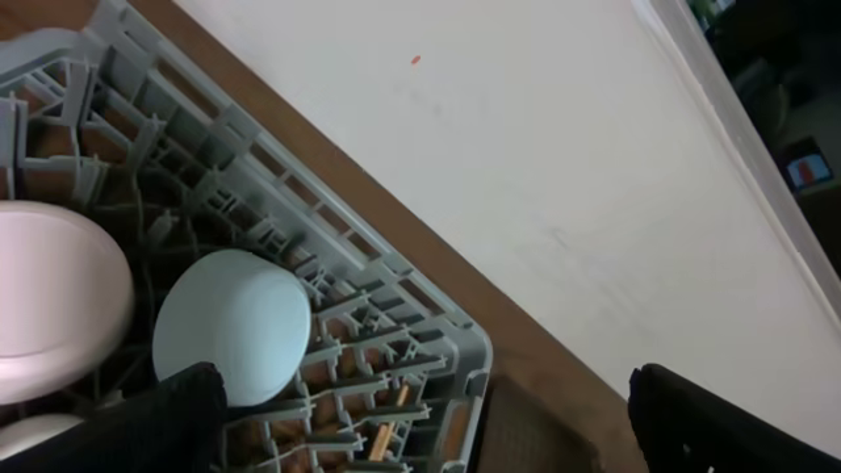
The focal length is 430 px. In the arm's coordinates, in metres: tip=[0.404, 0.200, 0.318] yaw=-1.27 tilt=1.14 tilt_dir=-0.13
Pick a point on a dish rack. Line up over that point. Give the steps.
Dish rack: at (133, 146)
Spot straight below the gripper: (126, 443)
Error right in the image: about -0.064 m
Error up in the image: about 0.210 m
Image right, in the arm's axes = (cos(yaw), sin(yaw)) = (cos(-1.27), sin(-1.27)) = (0.296, -0.955)
Image up, in the arm's axes = (-sin(yaw), cos(yaw)) = (0.955, 0.296)
Move = error right * image right + error up * image up = -0.064 * (0.296, -0.955) + 0.210 * (0.955, 0.296) = (0.182, 0.123) m
Target = tip + move = (0.404, 0.200) + (0.182, 0.123) = (0.586, 0.323) m
Distance to move = sqrt(0.182^2 + 0.123^2) = 0.220 m
Lined up already (within 0.02 m)? 0.220 >= 0.02, so no
